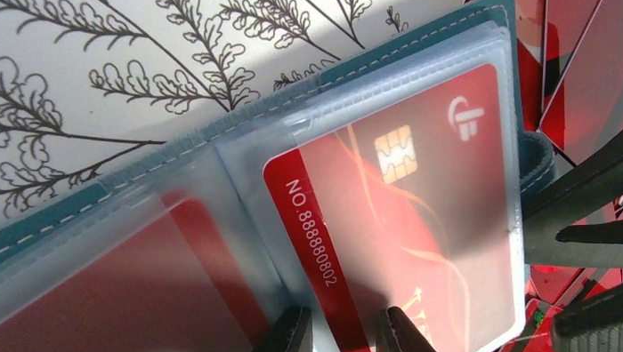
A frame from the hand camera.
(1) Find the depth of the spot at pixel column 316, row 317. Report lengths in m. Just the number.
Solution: 0.085
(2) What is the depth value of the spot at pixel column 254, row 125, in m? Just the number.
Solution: 0.070
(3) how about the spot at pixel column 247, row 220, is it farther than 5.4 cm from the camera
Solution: yes
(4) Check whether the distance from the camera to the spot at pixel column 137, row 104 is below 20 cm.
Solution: yes
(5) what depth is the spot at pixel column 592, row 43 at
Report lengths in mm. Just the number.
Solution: 122
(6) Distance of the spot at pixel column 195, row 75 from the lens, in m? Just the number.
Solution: 0.070
